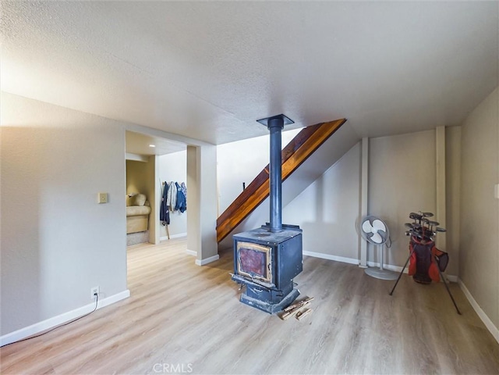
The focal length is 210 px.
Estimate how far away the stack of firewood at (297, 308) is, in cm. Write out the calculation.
Endpoints: (280, 317), (314, 298)
Actual size ≈ 41.3 cm
Size in pixels = √((314 − 280)² + (317 − 298)²) = 39 px
Distance from the camera = focal length × actual size / size in pixels = 210 × 41.3 / 39 = 222.4 cm
